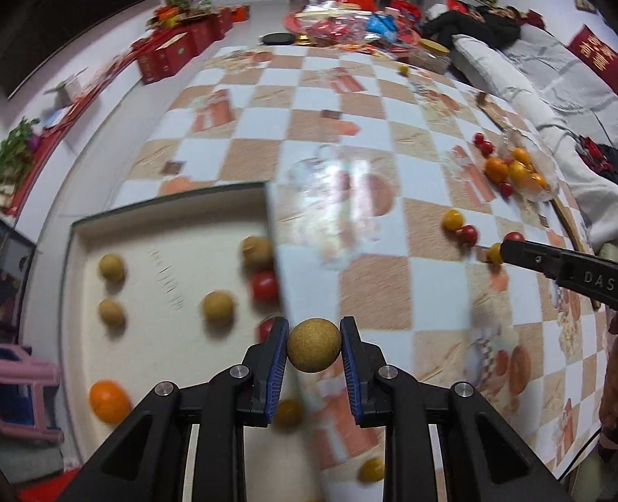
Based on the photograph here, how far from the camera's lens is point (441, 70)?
2.041 feet

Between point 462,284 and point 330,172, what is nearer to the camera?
point 462,284

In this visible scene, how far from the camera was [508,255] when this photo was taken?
145mm

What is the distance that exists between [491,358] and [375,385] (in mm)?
197

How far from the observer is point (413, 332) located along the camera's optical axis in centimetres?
18.8

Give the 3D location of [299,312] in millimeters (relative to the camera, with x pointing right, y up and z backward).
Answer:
(-8, -48, -192)

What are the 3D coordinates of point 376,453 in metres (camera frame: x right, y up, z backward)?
(0.053, -0.161, -0.146)

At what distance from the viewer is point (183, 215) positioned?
209 millimetres

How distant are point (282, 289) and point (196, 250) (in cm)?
9.1

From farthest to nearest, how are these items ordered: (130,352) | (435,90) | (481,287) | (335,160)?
(435,90), (335,160), (481,287), (130,352)

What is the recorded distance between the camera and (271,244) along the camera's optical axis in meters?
0.187

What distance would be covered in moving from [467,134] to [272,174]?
31.2 centimetres

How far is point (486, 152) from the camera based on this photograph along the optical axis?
286 mm

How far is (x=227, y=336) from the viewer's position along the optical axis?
6.92 inches

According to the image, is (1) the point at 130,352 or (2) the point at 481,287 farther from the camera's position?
(2) the point at 481,287

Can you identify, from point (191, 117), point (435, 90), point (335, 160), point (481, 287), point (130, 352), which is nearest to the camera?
point (130, 352)

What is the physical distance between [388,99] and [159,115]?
1.424 m

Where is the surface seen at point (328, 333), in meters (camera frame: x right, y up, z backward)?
(0.009, -0.037, -0.108)

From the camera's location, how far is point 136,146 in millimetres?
1030

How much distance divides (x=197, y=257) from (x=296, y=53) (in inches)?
17.34

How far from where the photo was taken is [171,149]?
0.832 ft

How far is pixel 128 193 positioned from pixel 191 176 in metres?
0.081

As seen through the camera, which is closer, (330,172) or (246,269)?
(246,269)
